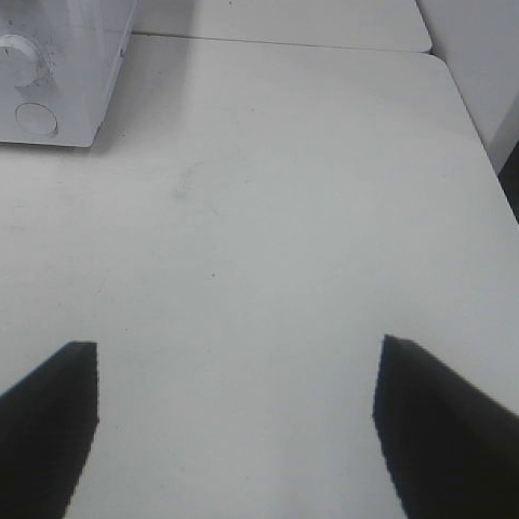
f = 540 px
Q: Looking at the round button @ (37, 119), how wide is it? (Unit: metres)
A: ~0.036 m
